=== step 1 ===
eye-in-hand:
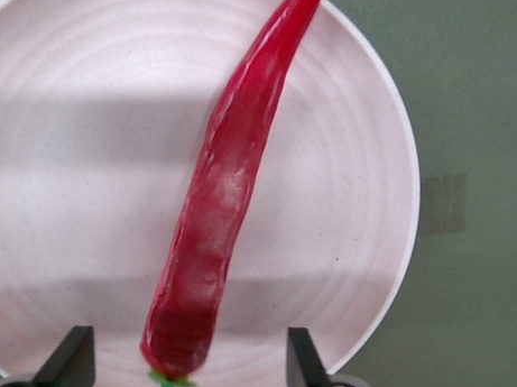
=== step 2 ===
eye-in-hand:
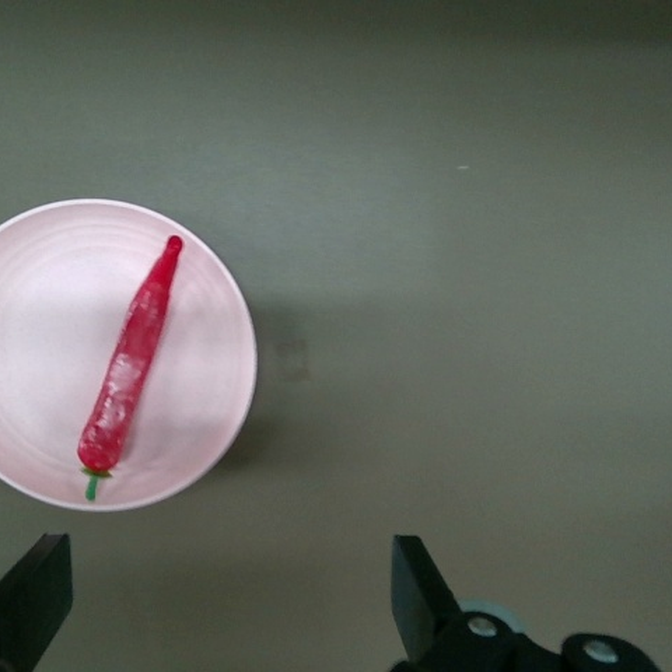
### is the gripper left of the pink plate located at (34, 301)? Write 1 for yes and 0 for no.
0

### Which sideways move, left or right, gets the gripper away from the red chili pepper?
right

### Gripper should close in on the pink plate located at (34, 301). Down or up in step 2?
up

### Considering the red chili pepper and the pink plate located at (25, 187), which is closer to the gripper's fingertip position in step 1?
red chili pepper

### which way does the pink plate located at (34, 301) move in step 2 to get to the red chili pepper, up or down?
down

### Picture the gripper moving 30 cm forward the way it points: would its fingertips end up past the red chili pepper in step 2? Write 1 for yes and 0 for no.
1

